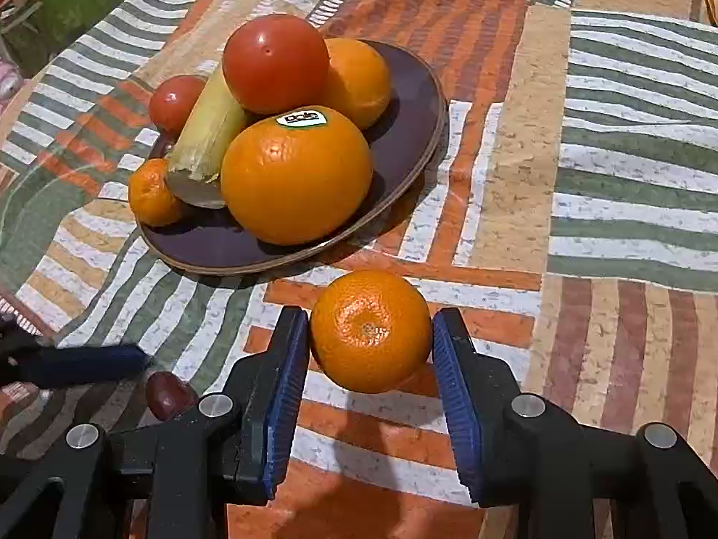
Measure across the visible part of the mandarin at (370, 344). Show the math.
Actual span ≈ 3.3 cm
Endpoints: (370, 269), (370, 394)
Span in pixels = 394 - 269 = 125 px
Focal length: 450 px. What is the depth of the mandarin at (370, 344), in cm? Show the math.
Distance from the camera = focal length * actual span / span in pixels = 450 * 3.3 / 125 = 11.9 cm
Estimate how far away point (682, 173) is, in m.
0.18
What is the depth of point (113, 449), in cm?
6.6
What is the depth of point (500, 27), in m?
0.29
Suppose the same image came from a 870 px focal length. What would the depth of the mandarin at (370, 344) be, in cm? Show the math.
Distance from the camera = focal length * actual span / span in pixels = 870 * 3.3 / 125 = 23.0 cm
